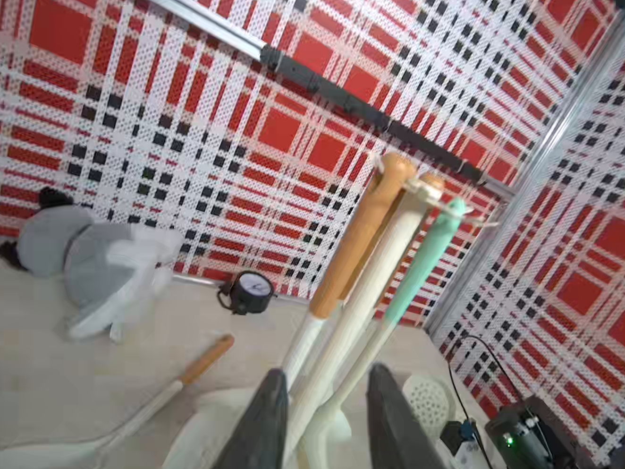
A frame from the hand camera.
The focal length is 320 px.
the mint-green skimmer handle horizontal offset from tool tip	7.0 centimeters to the right
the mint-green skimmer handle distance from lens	25.5 centimeters
